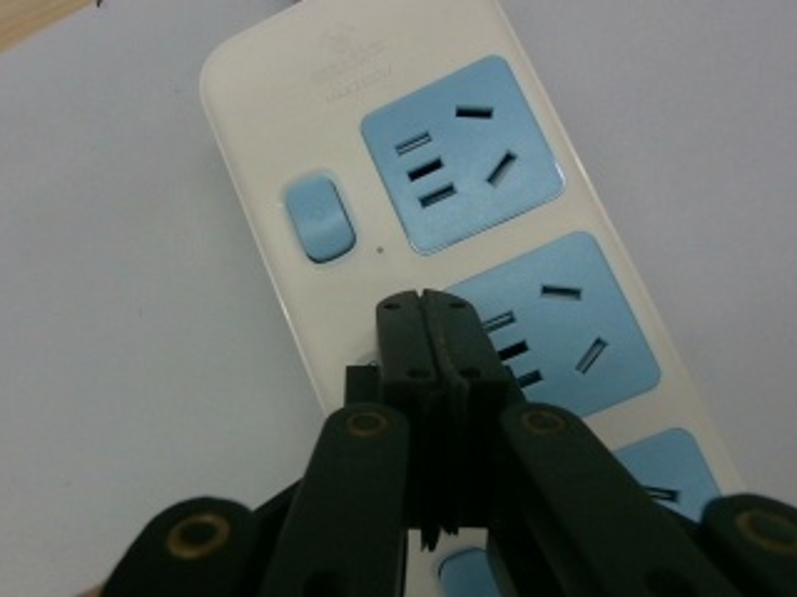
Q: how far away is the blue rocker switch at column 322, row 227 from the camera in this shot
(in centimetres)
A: About 11.6 cm.
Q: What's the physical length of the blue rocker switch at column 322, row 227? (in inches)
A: 0.7 in.
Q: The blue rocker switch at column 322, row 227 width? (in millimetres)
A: Probably around 11 mm.
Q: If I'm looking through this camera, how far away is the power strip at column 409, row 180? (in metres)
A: About 0.114 m from the camera.
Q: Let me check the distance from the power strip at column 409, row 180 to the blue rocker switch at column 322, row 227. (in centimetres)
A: Around 2.1 cm, point to point.
